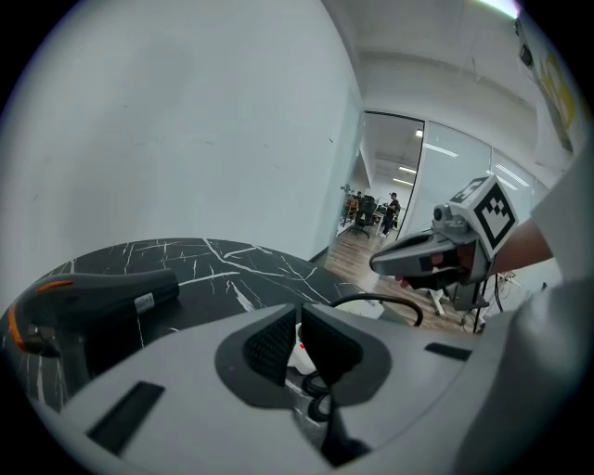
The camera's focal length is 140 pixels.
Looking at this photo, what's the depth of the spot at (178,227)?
36.1 centimeters
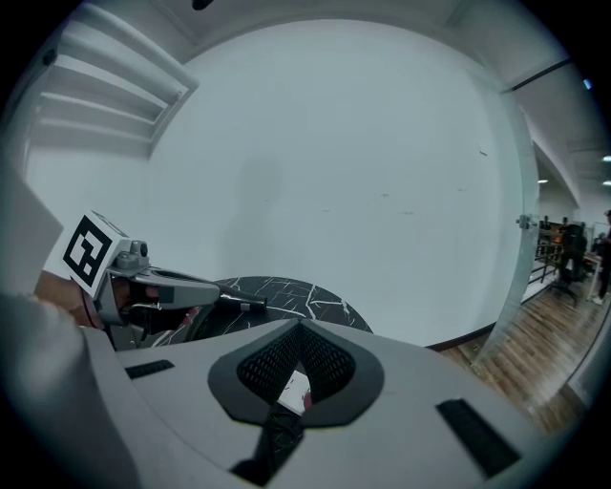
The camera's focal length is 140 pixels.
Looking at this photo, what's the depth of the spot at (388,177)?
54.3 centimeters
